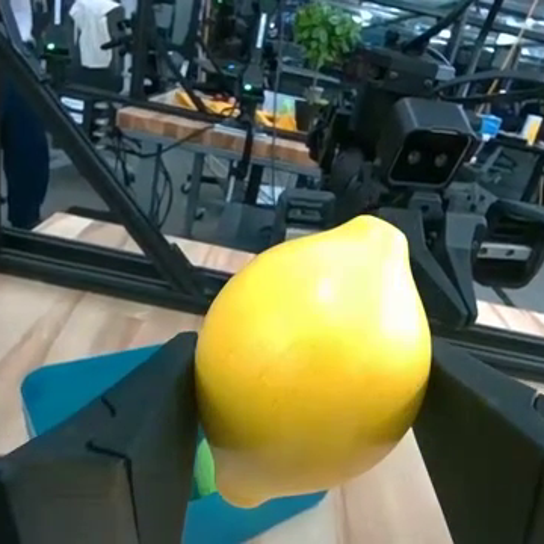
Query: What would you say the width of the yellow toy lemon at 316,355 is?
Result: About 4.3cm.
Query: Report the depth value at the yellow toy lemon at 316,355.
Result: About 8.0cm.
